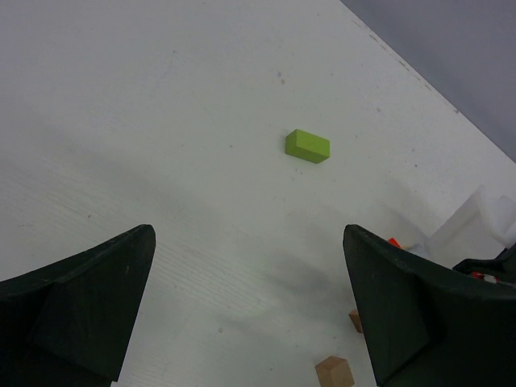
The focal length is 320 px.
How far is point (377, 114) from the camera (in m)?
0.480
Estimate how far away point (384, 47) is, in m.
0.543
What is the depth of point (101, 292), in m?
0.103
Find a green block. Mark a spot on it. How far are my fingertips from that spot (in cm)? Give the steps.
Where the fingertips would meet: at (245, 248), depth ≈ 14.8 cm
Green block: at (305, 145), depth ≈ 36.3 cm
Ahead = object depth − fingertip depth = 36.3 − 14.8 = 21.5 cm
Right of the fingertips ≈ 5.7 cm
Down from the fingertips ≈ -8.3 cm
Total distance = √(ahead² + right² + down²) = √(21.5² + 5.7² + (-8.3)²) = 23.7 cm
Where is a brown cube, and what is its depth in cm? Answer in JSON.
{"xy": [334, 372], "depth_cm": 29.7}
